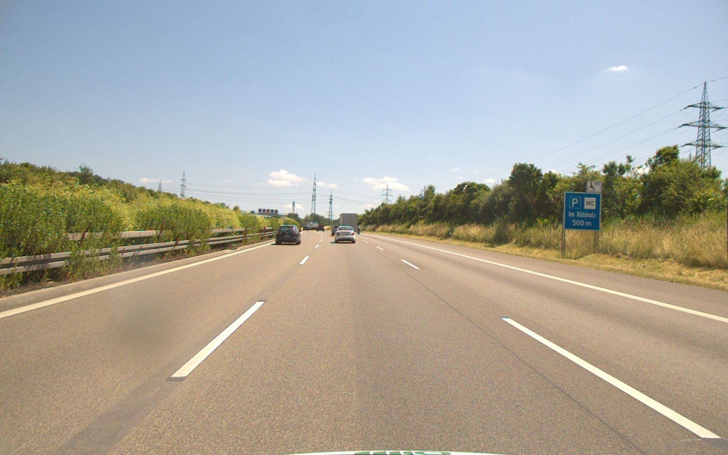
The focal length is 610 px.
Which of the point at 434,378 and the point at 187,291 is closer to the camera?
the point at 434,378

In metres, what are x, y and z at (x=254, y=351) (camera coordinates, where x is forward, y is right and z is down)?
(7.43, -1.40, 1.48)

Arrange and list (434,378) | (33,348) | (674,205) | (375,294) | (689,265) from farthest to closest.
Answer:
(674,205)
(689,265)
(375,294)
(33,348)
(434,378)

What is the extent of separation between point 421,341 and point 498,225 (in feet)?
165

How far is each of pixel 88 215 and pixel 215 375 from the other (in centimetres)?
1149

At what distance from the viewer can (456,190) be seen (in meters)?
76.6

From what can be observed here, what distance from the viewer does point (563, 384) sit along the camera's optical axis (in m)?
5.81

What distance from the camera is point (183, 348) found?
298 inches

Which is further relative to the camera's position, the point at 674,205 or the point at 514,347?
the point at 674,205

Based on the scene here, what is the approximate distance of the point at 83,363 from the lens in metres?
6.74

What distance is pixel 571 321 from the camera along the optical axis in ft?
33.9

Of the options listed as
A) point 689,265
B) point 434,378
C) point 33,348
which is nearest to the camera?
point 434,378

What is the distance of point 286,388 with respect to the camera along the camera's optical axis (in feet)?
19.1

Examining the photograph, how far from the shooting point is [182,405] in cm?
525

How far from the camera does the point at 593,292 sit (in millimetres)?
15106

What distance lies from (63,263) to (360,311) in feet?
24.7

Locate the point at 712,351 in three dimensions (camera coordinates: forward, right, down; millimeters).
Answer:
(7977, 4467, 1584)

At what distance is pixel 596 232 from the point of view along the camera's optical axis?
35014mm

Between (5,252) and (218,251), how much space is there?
18618 millimetres

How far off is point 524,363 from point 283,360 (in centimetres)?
276

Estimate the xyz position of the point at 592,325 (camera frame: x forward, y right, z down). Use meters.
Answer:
(9.90, 3.59, 1.57)

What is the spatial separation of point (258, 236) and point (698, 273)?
105ft

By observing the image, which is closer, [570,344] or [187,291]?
[570,344]
